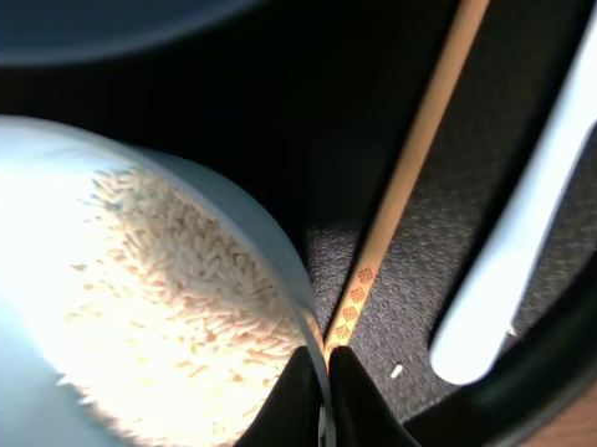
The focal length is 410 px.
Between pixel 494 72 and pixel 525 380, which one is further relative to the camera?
pixel 525 380

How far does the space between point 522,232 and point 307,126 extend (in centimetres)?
7.5

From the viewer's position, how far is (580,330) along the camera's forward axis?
0.129 m

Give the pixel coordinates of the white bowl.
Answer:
(10, 248)

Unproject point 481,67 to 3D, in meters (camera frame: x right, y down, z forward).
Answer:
(0.053, -0.045, 0.112)

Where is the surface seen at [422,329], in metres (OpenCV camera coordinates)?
(0.043, 0.037, 0.136)

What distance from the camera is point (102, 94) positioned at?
122 millimetres

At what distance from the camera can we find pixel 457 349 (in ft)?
0.439

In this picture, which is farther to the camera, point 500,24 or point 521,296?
point 521,296

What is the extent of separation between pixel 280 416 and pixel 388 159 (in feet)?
0.269

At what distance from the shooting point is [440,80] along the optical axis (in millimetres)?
114

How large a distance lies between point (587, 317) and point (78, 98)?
176mm

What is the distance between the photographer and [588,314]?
0.128 metres

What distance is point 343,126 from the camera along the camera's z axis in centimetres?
12.0

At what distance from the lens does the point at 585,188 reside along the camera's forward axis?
0.119m

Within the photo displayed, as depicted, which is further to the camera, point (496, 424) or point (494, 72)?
point (496, 424)

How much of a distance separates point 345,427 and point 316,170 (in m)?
0.077

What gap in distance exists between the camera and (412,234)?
0.417ft
